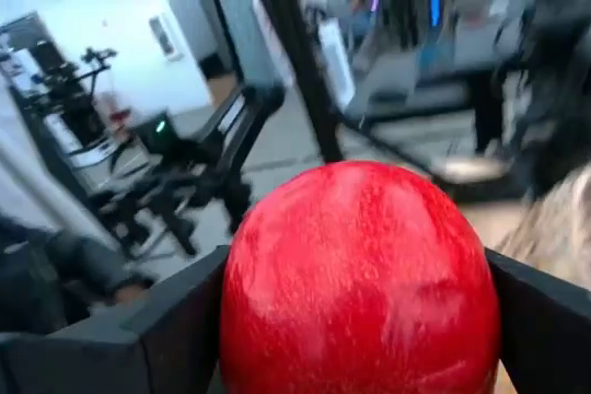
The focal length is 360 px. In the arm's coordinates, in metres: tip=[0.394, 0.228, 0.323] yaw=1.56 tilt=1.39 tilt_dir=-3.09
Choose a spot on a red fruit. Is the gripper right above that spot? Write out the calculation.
Red fruit: pixel (361, 306)
Where the gripper would land: (359, 259)
Error right in the picture ≈ 0.002 m
Error up in the picture ≈ -0.034 m
Picture right, in the arm's axes = (cos(yaw), sin(yaw)) = (cos(1.56), sin(1.56)) = (0.011, 1.000)
Picture up, in the arm's axes = (-sin(yaw), cos(yaw)) = (-1.000, 0.011)
Move = error right × picture right + error up × picture up = 0.002 × (0.011, 1.000) + (-0.034) × (-1.000, 0.011) = (0.034, 0.002) m
Target = tip + move = (0.394, 0.228) + (0.034, 0.002) = (0.428, 0.230) m
Distance to move = √(0.034² + 0.002²) = 0.034 m
Lined up (within 0.02 m)? 0.034 ≥ 0.02, so no
